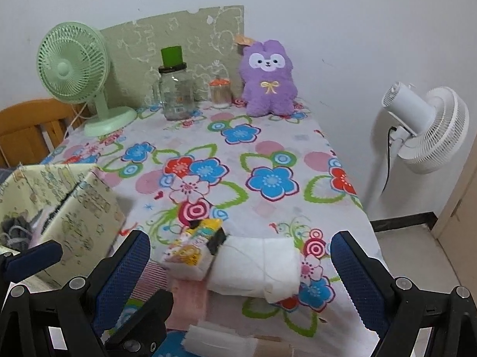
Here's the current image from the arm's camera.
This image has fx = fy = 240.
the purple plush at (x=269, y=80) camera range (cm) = 54.3
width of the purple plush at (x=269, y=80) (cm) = 12.8
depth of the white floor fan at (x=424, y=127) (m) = 0.517
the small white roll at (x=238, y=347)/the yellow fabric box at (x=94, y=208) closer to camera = small white roll
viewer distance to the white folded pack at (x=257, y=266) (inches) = 8.6
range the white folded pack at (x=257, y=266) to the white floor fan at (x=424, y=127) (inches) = 24.4
